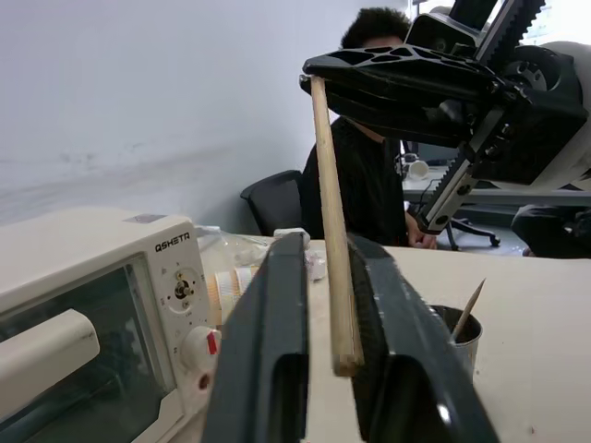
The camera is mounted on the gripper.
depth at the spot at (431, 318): 6.5 cm.
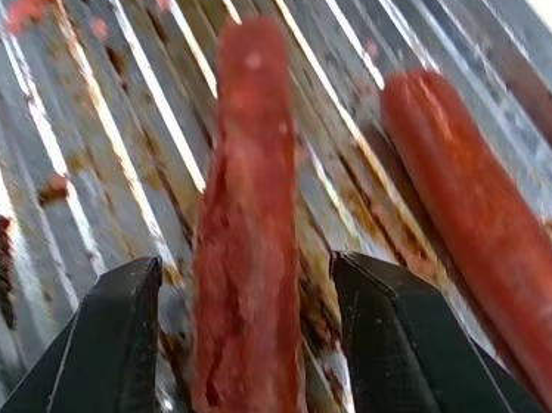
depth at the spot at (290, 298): 9.9 cm.
